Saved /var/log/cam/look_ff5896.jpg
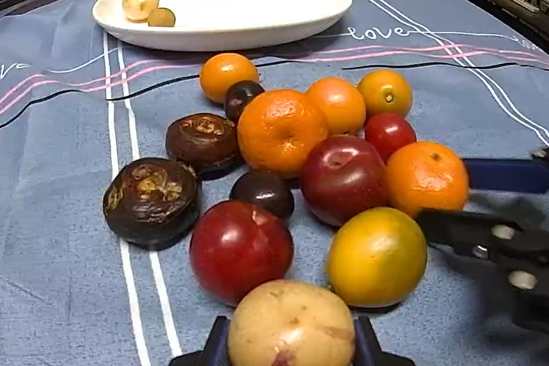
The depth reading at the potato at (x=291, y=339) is 9.9 cm.
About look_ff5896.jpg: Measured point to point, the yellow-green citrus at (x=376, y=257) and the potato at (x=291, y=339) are 4.7 cm apart.
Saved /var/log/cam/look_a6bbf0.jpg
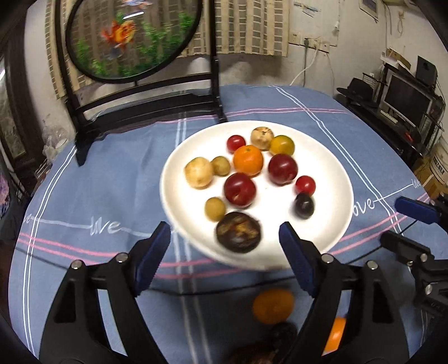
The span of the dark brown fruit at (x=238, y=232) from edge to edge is 4.3 cm.
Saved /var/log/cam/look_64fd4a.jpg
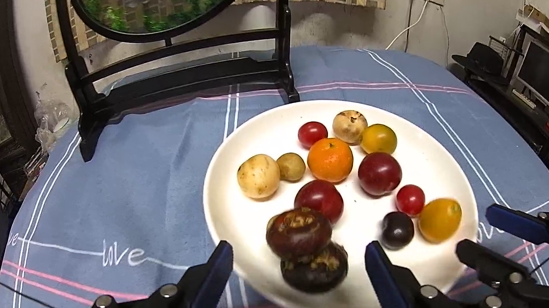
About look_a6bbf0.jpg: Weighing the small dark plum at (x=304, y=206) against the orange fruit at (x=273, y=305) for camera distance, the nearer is the orange fruit.
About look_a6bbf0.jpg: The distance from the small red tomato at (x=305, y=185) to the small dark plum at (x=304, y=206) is 3.4 cm.
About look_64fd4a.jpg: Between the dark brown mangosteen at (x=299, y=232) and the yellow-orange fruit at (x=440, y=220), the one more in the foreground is the dark brown mangosteen.
